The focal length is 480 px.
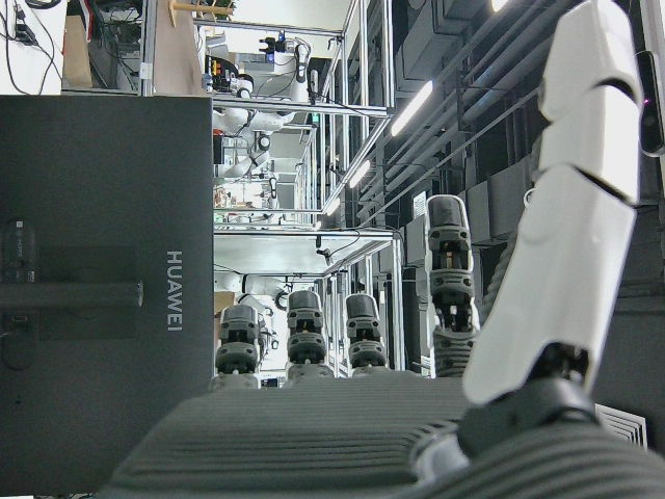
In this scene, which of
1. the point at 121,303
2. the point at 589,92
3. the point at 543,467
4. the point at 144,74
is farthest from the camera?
the point at 144,74

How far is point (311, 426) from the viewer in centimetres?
8.9

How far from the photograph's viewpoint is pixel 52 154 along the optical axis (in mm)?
640

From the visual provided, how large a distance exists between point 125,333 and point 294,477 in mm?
636

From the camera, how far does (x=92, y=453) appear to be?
64.1 cm

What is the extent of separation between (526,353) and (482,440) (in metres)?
0.016

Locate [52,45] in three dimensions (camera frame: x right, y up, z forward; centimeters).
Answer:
(-65.5, 48.2, 111.3)

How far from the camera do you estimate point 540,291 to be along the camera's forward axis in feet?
0.265

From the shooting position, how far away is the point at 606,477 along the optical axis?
60 mm

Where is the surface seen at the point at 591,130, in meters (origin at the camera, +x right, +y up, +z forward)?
(0.046, 0.022, 0.087)

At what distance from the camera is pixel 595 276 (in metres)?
0.079

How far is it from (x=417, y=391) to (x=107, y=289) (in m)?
0.548

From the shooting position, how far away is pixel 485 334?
3.45 inches

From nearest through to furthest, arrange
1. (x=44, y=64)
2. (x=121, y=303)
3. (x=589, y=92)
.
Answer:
(x=589, y=92) < (x=121, y=303) < (x=44, y=64)

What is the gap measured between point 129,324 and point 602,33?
657mm

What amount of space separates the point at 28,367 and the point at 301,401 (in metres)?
0.675

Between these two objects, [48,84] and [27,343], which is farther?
[48,84]

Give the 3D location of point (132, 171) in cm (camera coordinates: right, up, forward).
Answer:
(-27.2, 11.0, 65.1)

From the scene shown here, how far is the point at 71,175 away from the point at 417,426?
26.59 inches

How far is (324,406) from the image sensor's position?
0.314 ft

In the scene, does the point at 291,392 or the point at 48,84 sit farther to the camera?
the point at 48,84

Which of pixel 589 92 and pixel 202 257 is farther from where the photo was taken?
pixel 202 257

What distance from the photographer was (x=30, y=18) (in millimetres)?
1008
